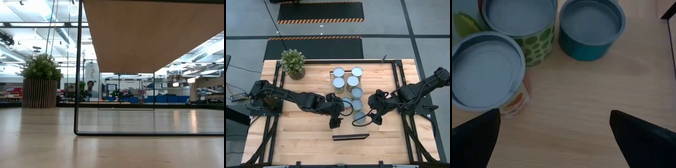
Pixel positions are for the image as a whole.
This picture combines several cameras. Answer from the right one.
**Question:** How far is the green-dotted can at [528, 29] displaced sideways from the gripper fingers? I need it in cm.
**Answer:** Left: 2.4 centimetres

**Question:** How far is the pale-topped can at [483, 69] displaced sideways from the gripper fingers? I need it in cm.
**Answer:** Left: 5.7 centimetres

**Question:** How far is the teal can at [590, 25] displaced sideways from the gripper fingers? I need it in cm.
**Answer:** Right: 3.8 centimetres

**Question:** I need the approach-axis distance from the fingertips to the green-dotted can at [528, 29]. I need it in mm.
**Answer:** 49 millimetres

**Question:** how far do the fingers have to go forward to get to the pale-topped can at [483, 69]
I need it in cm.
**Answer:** 2.7 centimetres

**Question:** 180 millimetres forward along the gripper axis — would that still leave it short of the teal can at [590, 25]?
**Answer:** No

